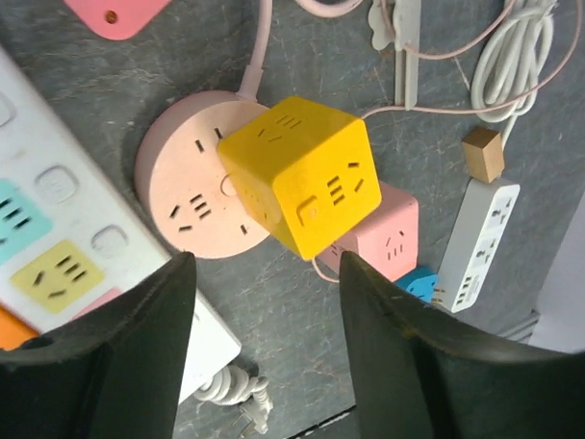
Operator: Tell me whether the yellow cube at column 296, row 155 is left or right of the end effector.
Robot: right
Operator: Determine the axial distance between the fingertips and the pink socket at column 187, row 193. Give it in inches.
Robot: 3.0 inches
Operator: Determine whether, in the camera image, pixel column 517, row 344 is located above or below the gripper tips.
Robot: below
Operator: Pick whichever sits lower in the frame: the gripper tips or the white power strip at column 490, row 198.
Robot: the gripper tips
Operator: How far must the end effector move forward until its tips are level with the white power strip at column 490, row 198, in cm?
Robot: 19.6 centimetres
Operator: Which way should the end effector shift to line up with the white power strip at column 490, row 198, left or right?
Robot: right
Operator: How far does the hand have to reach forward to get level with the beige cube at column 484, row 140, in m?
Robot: 0.217 metres
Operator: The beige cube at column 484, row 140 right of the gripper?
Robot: yes
